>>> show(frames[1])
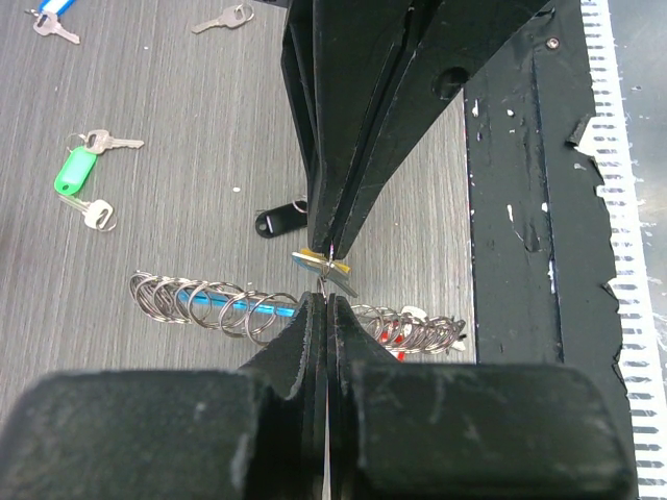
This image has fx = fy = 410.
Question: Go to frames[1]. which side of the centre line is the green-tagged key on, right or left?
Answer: Left.

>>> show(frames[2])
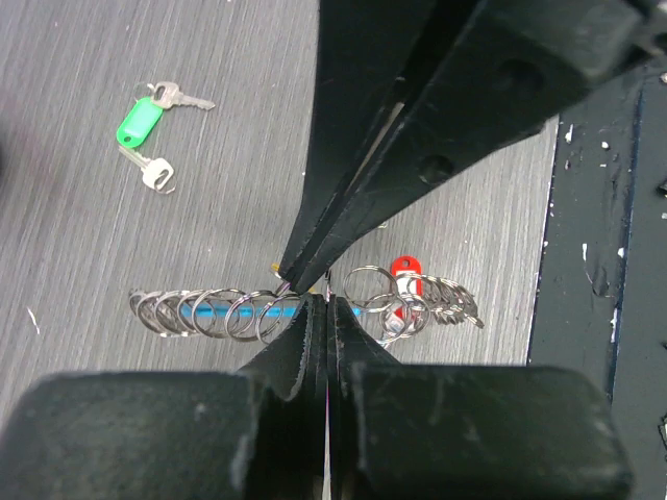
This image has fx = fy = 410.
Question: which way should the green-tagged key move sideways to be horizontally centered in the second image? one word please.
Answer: Right.

